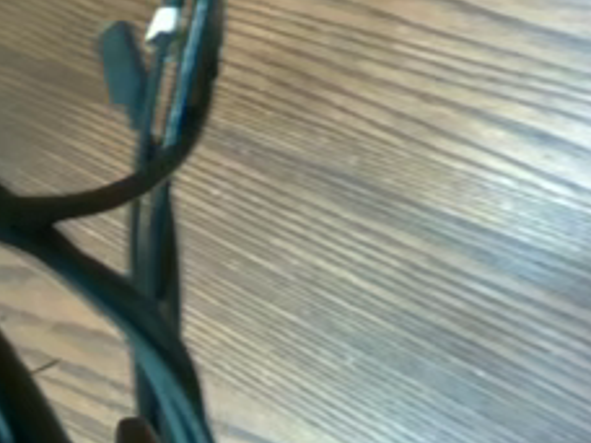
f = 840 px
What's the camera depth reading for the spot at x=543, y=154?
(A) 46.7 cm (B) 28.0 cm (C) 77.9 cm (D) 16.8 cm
(B)
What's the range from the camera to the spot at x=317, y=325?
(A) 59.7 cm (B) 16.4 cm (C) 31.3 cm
(C)
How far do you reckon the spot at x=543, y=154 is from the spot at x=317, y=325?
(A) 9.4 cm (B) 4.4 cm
(A)
